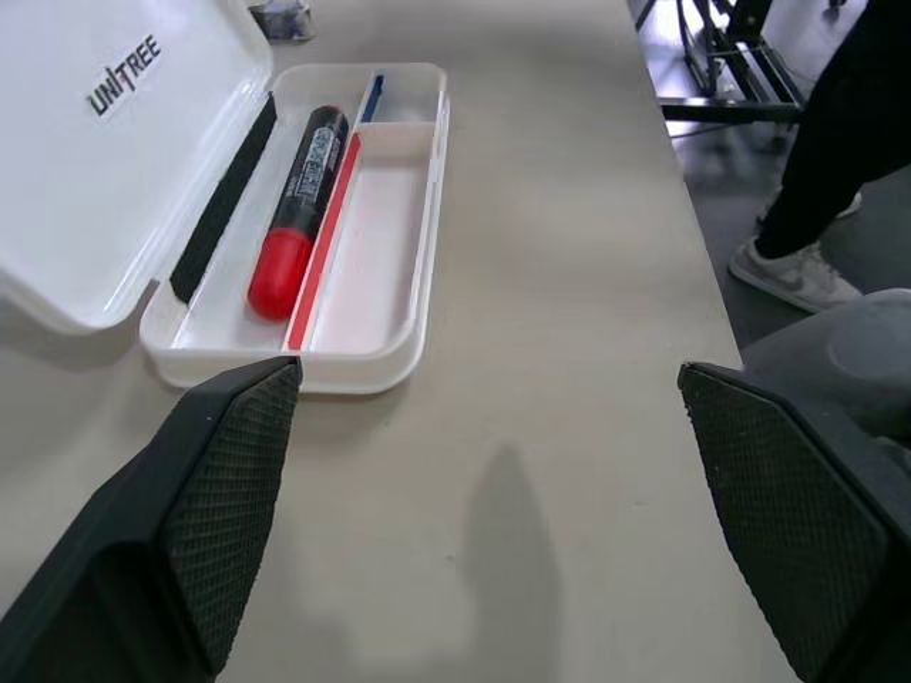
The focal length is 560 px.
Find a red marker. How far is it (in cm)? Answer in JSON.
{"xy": [289, 241], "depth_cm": 18.1}
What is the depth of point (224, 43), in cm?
22.2
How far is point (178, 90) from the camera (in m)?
0.194
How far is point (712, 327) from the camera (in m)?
0.183
